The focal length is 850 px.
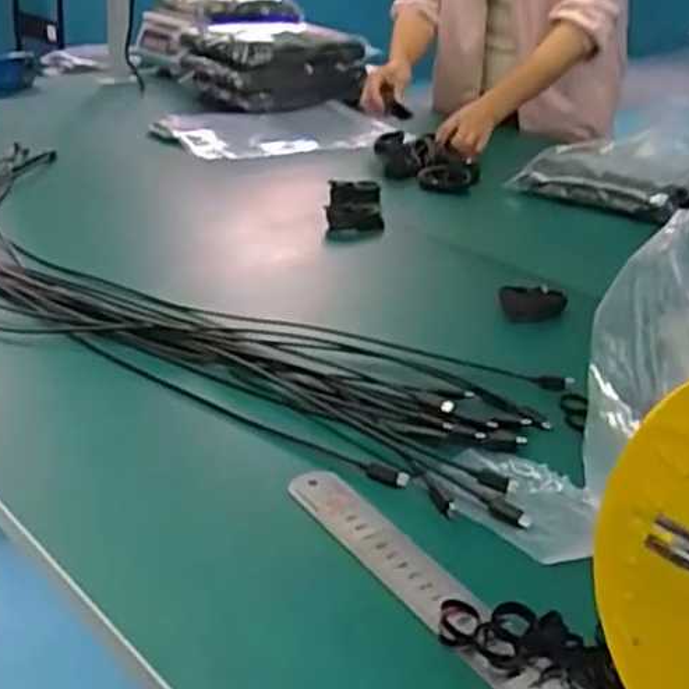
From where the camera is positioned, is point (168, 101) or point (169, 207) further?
point (168, 101)

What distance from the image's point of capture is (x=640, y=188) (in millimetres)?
1198

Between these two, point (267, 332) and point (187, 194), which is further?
point (187, 194)

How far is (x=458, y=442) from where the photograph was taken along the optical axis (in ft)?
1.994

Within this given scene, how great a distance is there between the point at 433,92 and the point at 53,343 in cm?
117.4

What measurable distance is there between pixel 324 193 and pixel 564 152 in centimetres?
40.9

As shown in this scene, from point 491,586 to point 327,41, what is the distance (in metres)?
1.344

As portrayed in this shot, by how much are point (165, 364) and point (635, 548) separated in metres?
0.474

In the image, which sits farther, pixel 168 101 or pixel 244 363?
pixel 168 101

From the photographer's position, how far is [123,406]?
667 mm

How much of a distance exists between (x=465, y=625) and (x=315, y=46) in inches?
53.78

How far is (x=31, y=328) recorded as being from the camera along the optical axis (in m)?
0.721

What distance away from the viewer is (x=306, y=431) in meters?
0.616

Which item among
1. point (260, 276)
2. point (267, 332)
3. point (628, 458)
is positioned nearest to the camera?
point (628, 458)

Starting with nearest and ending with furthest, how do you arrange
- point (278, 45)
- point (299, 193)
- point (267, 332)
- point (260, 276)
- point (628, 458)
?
point (628, 458)
point (267, 332)
point (260, 276)
point (299, 193)
point (278, 45)

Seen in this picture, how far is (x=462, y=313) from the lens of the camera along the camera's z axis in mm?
833

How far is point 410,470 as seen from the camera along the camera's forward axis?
22.80 inches

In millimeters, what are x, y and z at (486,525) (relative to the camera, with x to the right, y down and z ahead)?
(88, 112, 539)

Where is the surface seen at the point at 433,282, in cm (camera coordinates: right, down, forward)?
(9.2, -6.4, 88.4)

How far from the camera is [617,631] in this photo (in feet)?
0.985

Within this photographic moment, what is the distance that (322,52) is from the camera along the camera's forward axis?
162.1 cm

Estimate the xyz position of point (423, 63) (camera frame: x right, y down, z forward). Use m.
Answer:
(0.162, -0.579, 1.744)

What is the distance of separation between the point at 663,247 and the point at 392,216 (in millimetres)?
559
